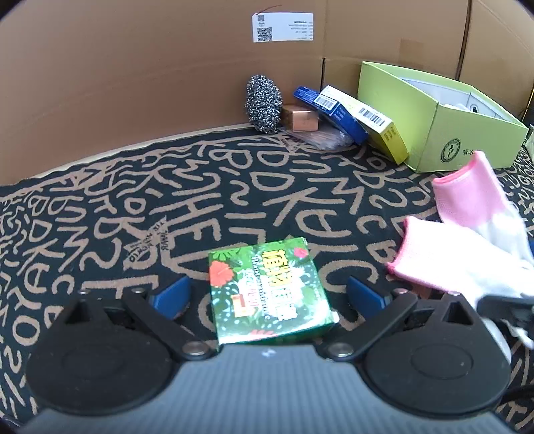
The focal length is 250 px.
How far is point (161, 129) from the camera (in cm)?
29.7
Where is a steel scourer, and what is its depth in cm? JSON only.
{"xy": [263, 103], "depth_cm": 27.8}
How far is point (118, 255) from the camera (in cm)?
16.4
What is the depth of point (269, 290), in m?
0.12
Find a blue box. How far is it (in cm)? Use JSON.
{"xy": [329, 110], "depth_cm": 22.6}
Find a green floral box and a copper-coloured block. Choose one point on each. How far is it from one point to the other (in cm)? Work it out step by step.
Green floral box: at (267, 288), depth ≈ 12.1 cm
Copper-coloured block: at (300, 119), depth ≈ 26.5 cm
Offset across the image ≈ 15.2 cm
Depth offset = 26.5 − 12.1 = 14.4 cm
Total distance = √(offset across the image² + depth offset²) = √(15.2² + 14.4²) = 20.9 cm
